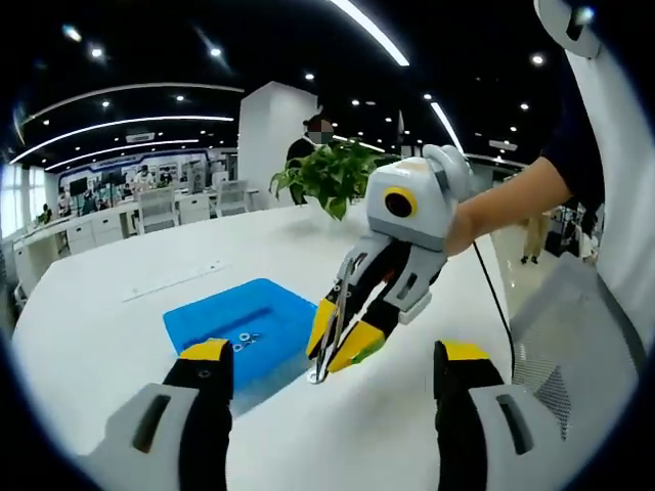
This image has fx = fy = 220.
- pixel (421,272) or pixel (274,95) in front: pixel (421,272)
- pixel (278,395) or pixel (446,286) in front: pixel (278,395)
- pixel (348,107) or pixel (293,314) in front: pixel (293,314)
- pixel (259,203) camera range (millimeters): 3177
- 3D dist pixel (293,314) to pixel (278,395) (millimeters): 119
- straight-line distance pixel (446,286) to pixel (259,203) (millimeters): 3183
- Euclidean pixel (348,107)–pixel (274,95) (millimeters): 1836
